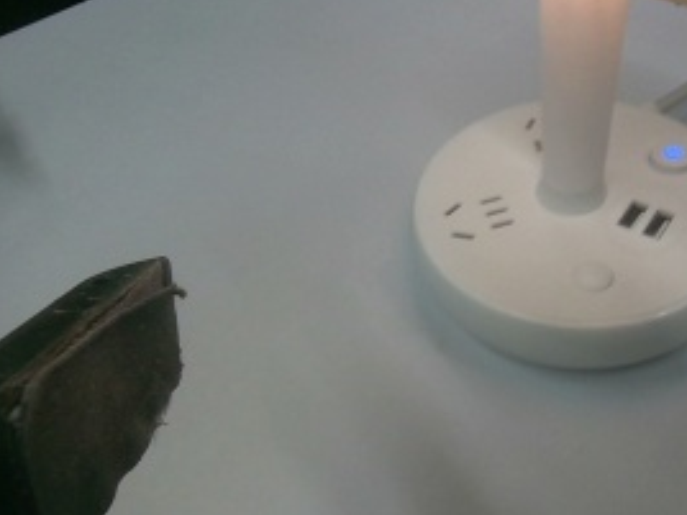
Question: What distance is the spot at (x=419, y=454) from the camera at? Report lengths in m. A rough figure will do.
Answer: 0.18 metres

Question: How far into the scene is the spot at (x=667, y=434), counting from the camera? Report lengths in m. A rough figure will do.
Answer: 0.16 metres

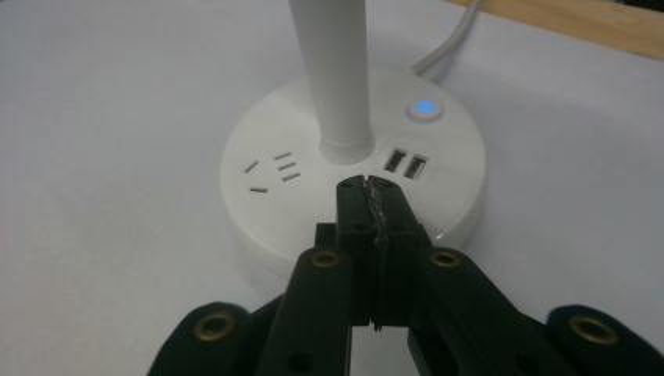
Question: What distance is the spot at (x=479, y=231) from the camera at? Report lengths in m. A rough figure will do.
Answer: 0.15 metres

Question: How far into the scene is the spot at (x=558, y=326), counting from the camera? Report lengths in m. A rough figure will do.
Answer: 0.06 metres

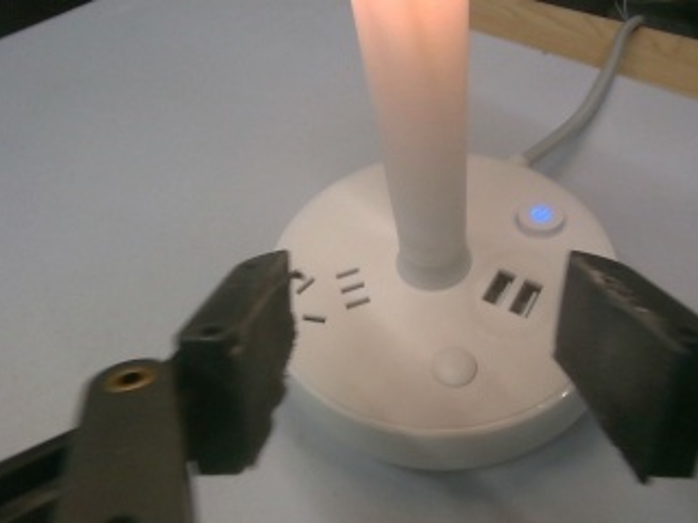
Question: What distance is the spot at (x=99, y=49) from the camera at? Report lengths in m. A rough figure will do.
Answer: 0.39 metres

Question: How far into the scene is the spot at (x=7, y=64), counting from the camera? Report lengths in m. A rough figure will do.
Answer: 0.39 metres

